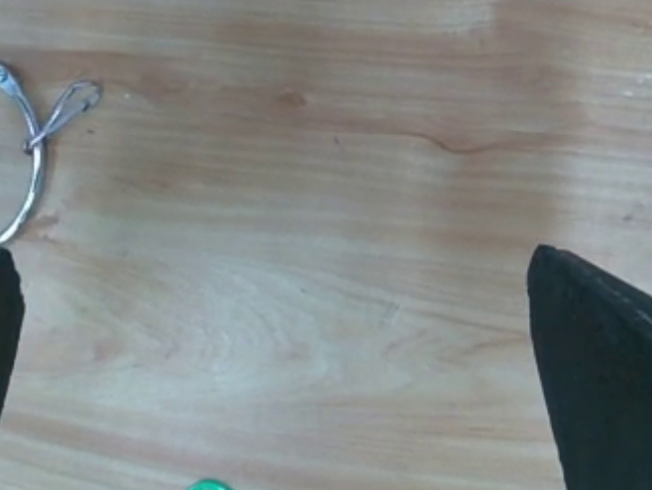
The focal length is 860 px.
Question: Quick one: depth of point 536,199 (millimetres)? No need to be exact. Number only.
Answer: 294

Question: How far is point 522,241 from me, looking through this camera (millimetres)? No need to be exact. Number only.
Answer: 296

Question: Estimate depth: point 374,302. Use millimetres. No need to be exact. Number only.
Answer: 307

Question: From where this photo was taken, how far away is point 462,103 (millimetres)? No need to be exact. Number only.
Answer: 295

